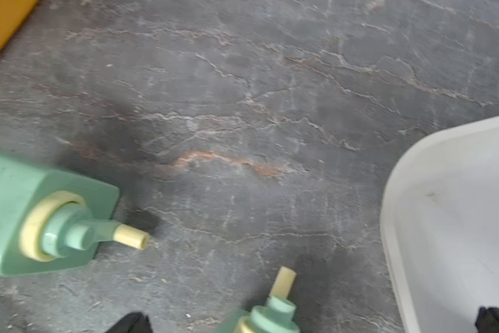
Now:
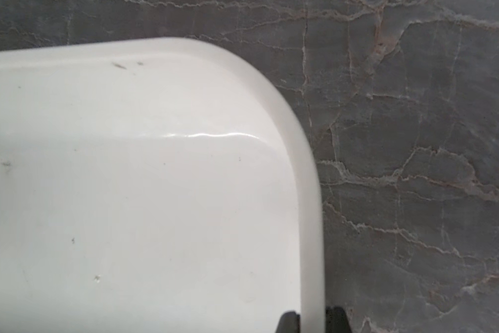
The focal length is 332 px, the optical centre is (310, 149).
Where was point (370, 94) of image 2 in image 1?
[364, 24]
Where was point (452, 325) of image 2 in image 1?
[391, 149]
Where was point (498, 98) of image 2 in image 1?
[431, 40]
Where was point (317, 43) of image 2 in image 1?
out of view
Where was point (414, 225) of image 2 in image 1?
[378, 94]
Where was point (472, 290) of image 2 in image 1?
[404, 132]
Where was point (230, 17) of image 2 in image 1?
out of view
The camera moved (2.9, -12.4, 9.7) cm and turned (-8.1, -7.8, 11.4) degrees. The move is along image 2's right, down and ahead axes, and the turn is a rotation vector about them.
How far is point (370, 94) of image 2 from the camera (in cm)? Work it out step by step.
In image 1: (364, 24)
Lens distortion: small, but non-square pixels can throw off triangulation
Estimated depth ≈ 16.1 cm
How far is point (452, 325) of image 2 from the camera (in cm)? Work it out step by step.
In image 1: (391, 149)
Lens distortion: small, but non-square pixels can throw off triangulation
Estimated depth ≈ 14.6 cm
